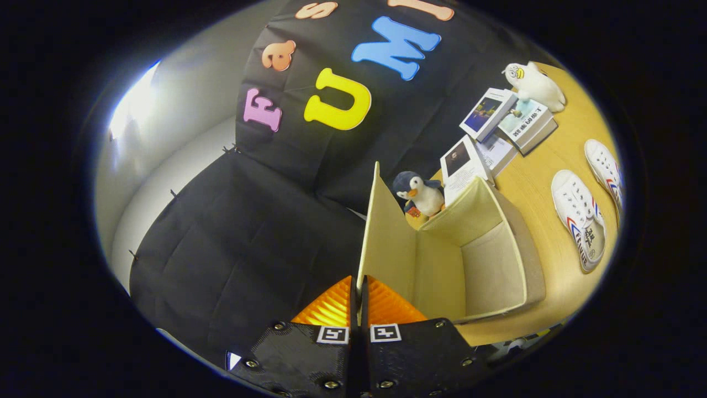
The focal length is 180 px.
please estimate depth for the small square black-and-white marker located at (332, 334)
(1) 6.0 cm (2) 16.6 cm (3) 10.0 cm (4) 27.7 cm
(1) 6.0 cm
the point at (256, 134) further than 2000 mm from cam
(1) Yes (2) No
(2) No
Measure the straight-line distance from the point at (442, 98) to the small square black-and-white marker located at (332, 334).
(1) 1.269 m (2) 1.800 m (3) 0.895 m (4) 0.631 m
(3) 0.895 m
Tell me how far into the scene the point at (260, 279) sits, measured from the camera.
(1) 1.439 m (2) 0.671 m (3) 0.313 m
(2) 0.671 m
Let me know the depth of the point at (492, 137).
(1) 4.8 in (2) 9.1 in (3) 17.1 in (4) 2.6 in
(3) 17.1 in
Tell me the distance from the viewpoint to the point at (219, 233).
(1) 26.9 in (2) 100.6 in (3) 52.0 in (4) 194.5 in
(1) 26.9 in
